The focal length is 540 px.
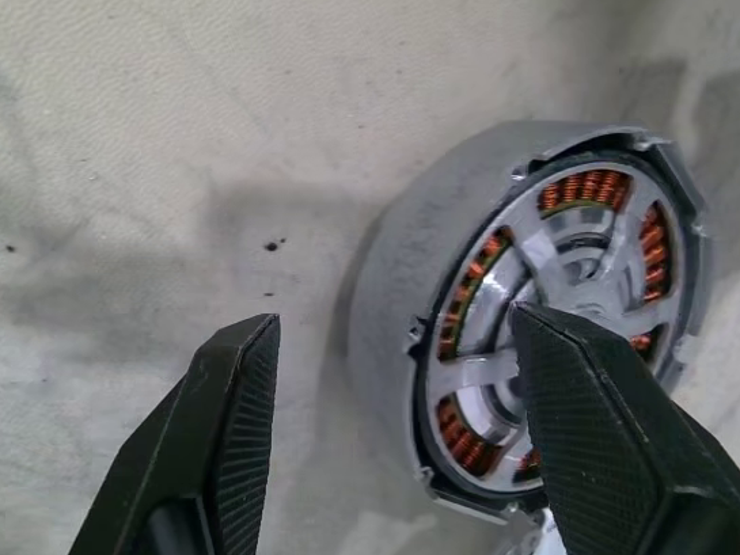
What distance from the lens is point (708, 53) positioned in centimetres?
18.2

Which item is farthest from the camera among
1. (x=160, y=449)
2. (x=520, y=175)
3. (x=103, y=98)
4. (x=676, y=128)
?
(x=676, y=128)

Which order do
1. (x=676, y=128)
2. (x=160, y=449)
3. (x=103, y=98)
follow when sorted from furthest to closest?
(x=676, y=128)
(x=103, y=98)
(x=160, y=449)

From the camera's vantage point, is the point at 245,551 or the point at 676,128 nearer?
the point at 245,551

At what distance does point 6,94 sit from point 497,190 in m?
0.096

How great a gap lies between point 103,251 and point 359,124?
6.2 cm

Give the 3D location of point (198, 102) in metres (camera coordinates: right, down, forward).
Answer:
(-0.034, -0.035, 0.104)

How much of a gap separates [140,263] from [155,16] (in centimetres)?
4.7

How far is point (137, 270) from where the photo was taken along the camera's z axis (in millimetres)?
107

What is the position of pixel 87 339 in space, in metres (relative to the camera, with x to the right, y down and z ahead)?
(-0.058, 0.013, 0.106)

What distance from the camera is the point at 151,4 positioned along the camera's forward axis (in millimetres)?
95

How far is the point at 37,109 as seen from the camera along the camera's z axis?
0.092 metres

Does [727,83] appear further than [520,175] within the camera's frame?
Yes

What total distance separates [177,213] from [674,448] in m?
0.094

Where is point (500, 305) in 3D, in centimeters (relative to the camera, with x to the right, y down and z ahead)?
(3.1, 0.7, 13.0)

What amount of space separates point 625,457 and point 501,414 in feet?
0.253

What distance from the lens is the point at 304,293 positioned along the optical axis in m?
0.128

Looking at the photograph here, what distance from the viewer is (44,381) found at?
103mm

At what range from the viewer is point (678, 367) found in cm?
17.6

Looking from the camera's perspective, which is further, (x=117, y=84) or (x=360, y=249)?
(x=360, y=249)

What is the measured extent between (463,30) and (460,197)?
0.042 metres

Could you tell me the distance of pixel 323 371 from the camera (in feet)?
0.444

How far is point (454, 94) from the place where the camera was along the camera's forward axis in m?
0.134
